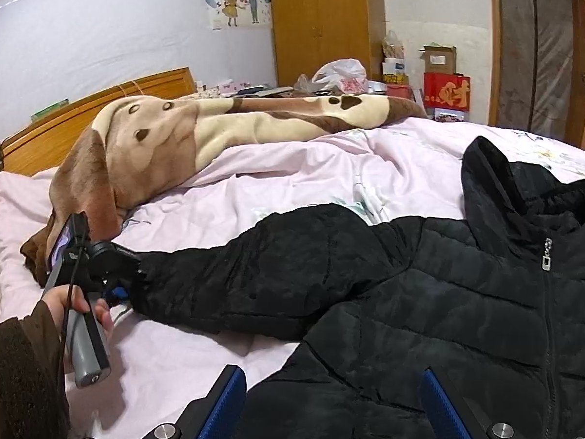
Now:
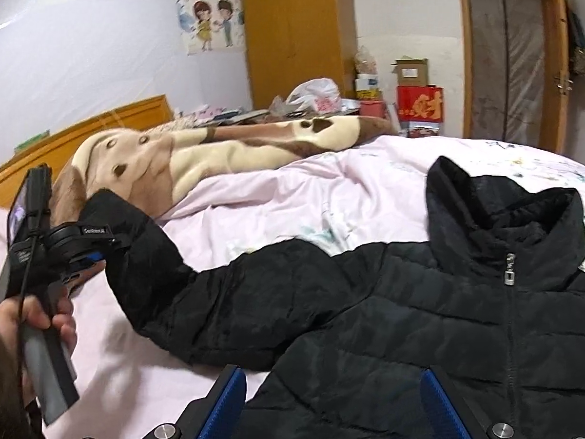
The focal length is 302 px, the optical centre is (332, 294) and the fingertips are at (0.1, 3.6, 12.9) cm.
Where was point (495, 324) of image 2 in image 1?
[533, 307]
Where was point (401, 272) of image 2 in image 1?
[440, 248]
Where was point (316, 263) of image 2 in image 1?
[353, 230]
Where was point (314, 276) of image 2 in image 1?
[351, 244]
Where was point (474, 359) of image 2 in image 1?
[514, 342]
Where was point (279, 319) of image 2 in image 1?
[314, 285]
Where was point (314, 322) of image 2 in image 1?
[352, 290]
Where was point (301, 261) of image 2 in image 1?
[337, 228]
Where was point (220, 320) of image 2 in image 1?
[245, 282]
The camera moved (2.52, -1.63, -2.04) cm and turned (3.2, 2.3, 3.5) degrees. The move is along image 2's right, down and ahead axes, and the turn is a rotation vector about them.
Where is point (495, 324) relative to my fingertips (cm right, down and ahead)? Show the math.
Same point in image 1: (533, 307)
Lens distortion: too large to triangulate
Depth: about 29.7 cm
Right of the camera: about 18.0 cm
Down from the camera: about 3.3 cm
From the fingertips = (right, down, depth) - fingertips = (18.0, 3.3, 29.7) - (0.1, 3.6, 12.9) = (17.9, -0.3, 16.8) cm
Would closing now pinch that exact spot? no
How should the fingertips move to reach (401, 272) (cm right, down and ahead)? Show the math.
Same point in image 1: (440, 248)
Lens distortion: too large to triangulate
Depth: about 36.4 cm
Right of the camera: about 8.6 cm
Down from the camera: about -2.6 cm
From the fingertips = (right, down, depth) - fingertips = (8.6, -2.6, 36.4) - (0.1, 3.6, 12.9) = (8.5, -6.2, 23.5) cm
Would closing now pinch that exact spot? no
